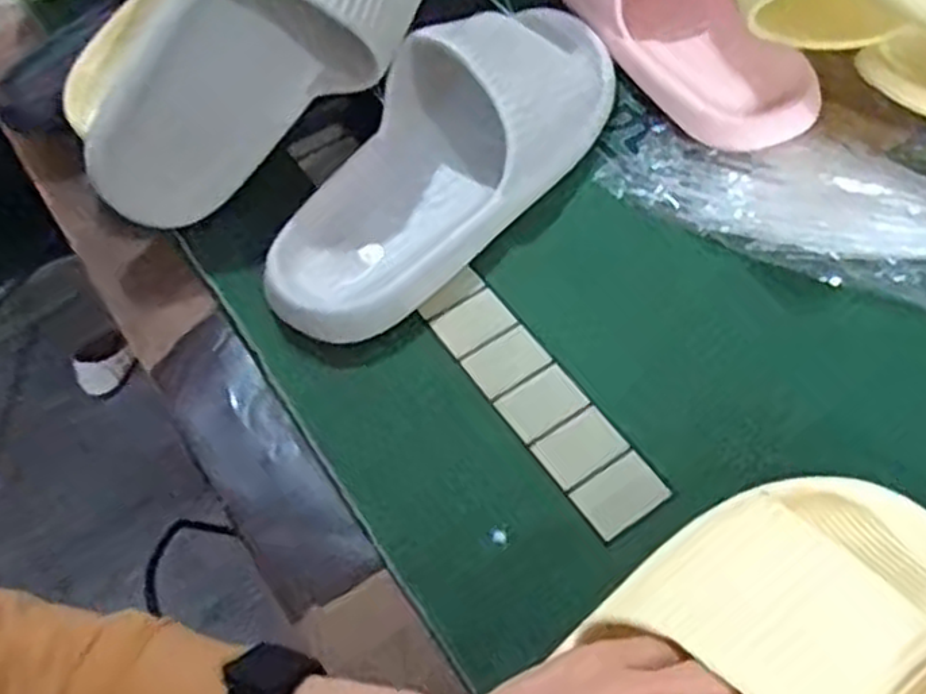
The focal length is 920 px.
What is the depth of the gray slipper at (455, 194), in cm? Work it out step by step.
Edge pixels: (268, 305), (580, 21)
Actual size parallel to the image plane ≈ 24.2 cm
Size in pixels = √((580 − 268)² + (305 − 21)²) = 422 px
Depth = focal length × actual size ÷ size in pixels = 920 × 24.2 ÷ 422 = 52.8 cm
